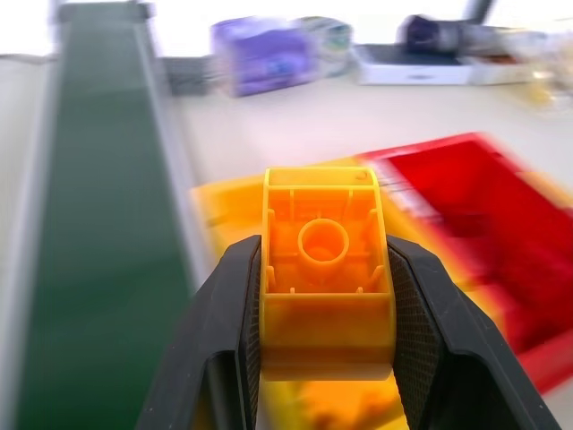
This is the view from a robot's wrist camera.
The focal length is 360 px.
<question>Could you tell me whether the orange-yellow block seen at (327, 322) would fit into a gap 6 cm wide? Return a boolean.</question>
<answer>true</answer>
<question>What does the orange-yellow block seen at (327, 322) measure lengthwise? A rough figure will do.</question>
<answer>~6 cm</answer>
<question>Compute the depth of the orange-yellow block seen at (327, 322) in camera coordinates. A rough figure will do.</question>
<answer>~7 cm</answer>
